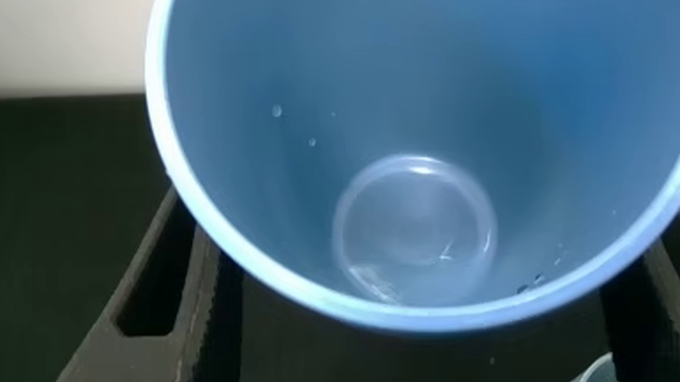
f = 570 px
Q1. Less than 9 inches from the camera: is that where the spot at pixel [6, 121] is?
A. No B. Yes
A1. A. No

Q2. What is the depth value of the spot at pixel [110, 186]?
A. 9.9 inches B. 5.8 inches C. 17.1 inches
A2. C. 17.1 inches

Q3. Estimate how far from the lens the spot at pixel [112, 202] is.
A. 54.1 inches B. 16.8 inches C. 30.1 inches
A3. B. 16.8 inches

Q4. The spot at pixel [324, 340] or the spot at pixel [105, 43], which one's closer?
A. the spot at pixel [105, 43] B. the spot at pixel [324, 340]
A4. B. the spot at pixel [324, 340]

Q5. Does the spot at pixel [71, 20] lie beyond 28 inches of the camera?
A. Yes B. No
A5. B. No

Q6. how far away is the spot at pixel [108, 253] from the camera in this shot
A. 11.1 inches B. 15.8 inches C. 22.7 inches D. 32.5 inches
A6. B. 15.8 inches

